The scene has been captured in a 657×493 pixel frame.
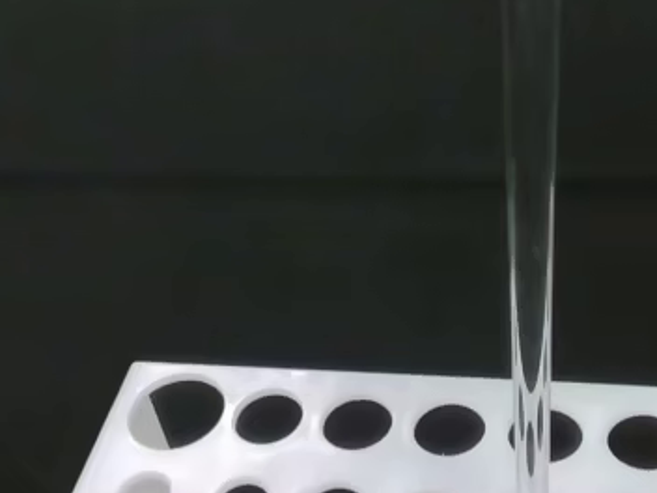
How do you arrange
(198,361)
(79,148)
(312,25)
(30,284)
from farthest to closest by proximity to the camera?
(312,25) > (79,148) > (30,284) > (198,361)

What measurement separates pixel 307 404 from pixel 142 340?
0.603ft

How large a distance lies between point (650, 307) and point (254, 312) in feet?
0.57

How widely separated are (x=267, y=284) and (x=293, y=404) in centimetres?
17.5

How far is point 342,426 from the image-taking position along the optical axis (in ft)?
1.17

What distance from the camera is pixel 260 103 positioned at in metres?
0.66

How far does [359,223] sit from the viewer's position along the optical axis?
0.56 meters

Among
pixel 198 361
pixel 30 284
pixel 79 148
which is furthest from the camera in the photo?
pixel 79 148

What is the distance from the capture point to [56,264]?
1.871 ft

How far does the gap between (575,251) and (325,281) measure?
0.12 m

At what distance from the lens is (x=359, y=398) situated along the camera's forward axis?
13.84 inches

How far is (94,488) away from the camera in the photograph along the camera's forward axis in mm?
342

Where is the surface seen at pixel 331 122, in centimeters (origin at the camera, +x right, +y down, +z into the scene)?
(0.2, -6.9, 62.9)

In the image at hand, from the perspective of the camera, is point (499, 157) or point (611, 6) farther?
point (611, 6)

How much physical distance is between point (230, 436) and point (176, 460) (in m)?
0.02

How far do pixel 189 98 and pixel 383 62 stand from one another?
0.12 m

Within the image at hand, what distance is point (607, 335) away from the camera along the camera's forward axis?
47.9 cm

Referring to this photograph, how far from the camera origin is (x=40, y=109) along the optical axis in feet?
2.25

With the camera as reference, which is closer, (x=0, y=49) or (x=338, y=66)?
(x=338, y=66)

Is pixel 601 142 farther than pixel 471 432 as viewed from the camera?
Yes

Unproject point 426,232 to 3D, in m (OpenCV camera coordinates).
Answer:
(0.047, -0.007, 0.546)

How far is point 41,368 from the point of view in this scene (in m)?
0.52

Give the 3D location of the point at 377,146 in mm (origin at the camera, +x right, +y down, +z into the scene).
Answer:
(26, -53, 606)
